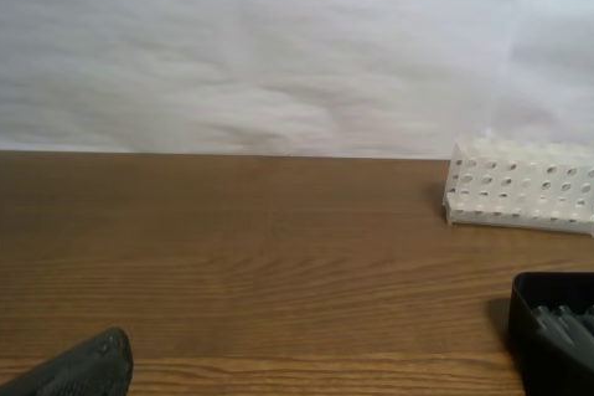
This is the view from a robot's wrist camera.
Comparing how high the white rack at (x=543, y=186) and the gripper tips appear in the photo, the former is higher.
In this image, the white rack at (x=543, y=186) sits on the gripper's right.
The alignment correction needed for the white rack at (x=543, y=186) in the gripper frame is 231 mm right and 113 mm down.
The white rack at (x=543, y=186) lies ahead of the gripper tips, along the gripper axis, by 368 mm.
